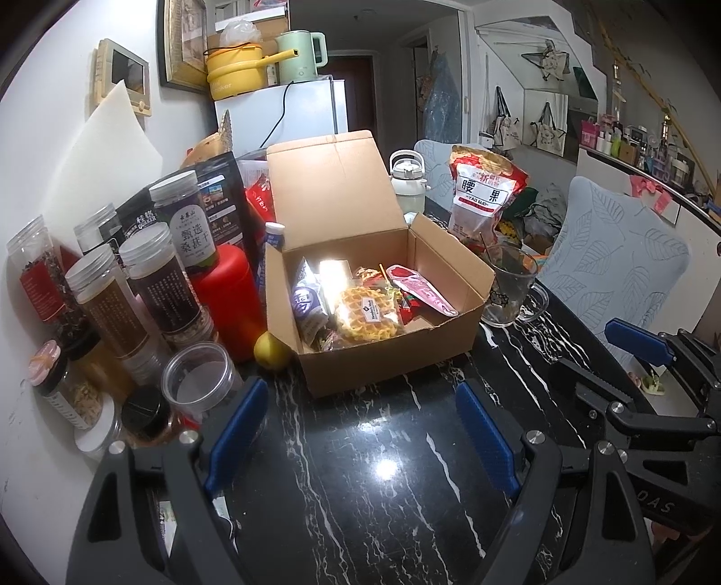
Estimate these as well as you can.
Question: What depth would a depth sensor at the camera report for the open cardboard box at x=387, y=360?
Answer: 314 millimetres.

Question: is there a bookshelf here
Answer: No.

Question: Find the depth of the point at x=457, y=244.
Answer: 374 millimetres.

Question: Any black white-veined marble table in view?
Answer: Yes.

Question: From where this photo was taken, how far away is the lemon?
Answer: 339 millimetres.

